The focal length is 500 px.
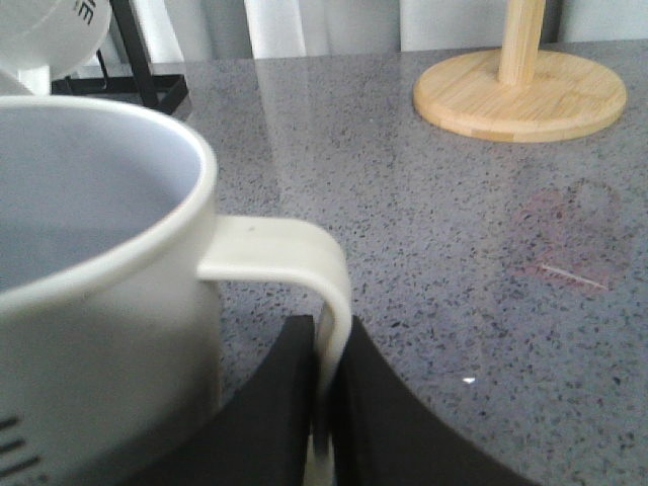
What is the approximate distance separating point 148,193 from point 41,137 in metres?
0.024

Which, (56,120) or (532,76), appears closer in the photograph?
(56,120)

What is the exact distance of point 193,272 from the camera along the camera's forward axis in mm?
79

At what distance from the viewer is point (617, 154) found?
0.893ft

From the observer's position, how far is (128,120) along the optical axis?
10.2 centimetres

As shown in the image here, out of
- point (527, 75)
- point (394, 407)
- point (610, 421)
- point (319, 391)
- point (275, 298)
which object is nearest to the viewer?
point (394, 407)

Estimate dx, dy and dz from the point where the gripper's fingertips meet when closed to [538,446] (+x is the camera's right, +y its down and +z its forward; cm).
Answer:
(6.1, 3.2, 3.2)

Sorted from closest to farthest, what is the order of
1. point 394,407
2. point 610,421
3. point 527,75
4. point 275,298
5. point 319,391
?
point 394,407 < point 319,391 < point 610,421 < point 275,298 < point 527,75

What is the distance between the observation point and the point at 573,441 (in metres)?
0.149

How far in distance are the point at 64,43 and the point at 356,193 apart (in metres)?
0.182

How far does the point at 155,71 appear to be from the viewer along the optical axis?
46.2cm

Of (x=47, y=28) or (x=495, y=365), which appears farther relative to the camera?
(x=47, y=28)

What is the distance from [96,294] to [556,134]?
28.4 cm

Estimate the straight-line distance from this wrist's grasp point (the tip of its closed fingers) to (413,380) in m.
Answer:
0.063

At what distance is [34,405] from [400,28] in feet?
1.484

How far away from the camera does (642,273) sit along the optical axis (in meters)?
0.201

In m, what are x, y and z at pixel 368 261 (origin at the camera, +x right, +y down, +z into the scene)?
(0.021, 0.013, 0.220)

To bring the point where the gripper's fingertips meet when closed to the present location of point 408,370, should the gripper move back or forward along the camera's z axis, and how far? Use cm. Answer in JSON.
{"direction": "forward", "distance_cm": 5.7}

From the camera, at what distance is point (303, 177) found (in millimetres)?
282

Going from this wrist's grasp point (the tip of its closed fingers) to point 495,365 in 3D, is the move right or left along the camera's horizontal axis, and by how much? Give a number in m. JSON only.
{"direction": "right", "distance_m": 0.057}

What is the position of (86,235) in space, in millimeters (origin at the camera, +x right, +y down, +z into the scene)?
(-54, 1, 116)

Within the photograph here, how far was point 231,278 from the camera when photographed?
82 millimetres

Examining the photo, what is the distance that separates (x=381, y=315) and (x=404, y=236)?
0.166 ft

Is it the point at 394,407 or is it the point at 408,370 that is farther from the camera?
the point at 408,370

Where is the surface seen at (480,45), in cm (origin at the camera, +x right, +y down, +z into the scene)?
(13.8, -16.1, 43.5)

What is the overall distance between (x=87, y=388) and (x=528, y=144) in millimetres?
277

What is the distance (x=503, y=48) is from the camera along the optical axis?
323 mm
